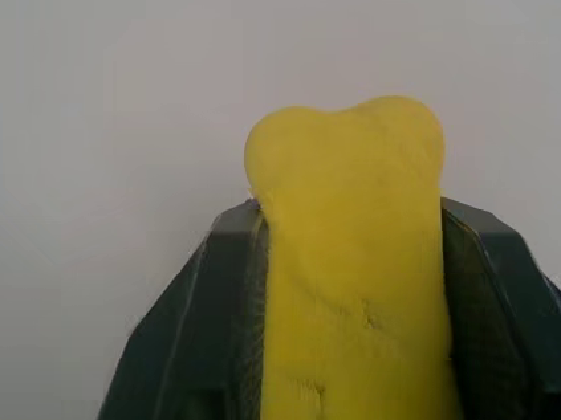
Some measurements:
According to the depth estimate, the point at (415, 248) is 80 mm from the camera.
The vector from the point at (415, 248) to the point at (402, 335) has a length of 13 mm.
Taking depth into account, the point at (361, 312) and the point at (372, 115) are 35 mm apart.
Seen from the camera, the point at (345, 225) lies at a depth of 81 mm.
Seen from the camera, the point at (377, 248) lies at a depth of 80 mm.
